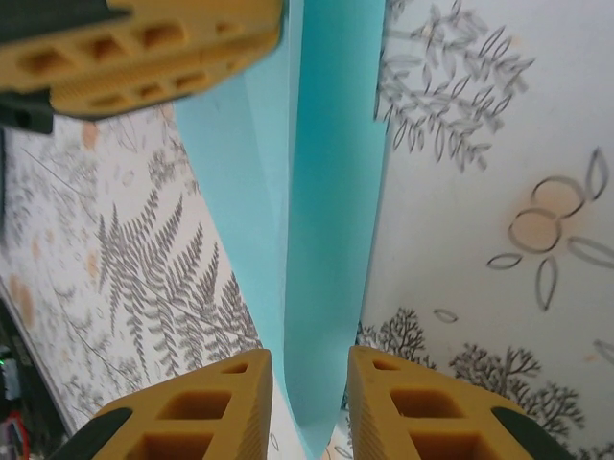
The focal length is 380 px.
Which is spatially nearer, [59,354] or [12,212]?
[59,354]

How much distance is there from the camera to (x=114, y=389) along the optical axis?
0.738 feet

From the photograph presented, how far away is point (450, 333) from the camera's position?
93 mm

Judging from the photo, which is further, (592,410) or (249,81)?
(249,81)

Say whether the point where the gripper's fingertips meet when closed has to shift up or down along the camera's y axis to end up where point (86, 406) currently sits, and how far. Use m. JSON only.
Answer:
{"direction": "down", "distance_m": 0.088}

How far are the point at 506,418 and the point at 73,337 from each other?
0.947 feet

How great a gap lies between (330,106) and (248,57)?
0.084 ft

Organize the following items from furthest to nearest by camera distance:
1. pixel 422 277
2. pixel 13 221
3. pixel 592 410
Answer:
1. pixel 13 221
2. pixel 422 277
3. pixel 592 410

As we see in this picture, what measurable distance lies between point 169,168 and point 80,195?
0.108 m

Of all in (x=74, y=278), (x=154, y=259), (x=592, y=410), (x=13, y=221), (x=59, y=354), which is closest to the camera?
(x=592, y=410)

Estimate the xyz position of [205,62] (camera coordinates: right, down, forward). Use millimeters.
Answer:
(-26, -43, 97)

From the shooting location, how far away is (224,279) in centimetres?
14.9

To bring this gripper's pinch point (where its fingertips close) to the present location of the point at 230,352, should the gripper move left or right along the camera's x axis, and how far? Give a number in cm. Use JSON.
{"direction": "left", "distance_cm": 3.1}

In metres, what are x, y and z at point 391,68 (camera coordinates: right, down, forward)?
(0.022, -0.042, 0.098)

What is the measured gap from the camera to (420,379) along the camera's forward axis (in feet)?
0.243

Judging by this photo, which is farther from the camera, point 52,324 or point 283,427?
point 52,324

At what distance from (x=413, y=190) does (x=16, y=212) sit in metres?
0.376

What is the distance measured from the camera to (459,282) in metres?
0.091

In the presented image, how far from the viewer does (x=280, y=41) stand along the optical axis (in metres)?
0.107

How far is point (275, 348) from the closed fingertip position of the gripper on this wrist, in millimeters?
40

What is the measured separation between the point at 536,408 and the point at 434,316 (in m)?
0.028

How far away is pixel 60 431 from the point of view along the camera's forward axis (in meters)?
0.289

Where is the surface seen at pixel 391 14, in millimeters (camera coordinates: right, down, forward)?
(22, -55, 97)

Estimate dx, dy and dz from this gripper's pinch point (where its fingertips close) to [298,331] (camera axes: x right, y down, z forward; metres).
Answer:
(-0.003, -0.005, 0.016)

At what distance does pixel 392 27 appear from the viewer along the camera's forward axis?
97 millimetres

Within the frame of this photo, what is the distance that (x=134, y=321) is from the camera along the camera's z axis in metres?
0.201

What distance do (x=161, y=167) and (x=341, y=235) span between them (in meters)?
0.106
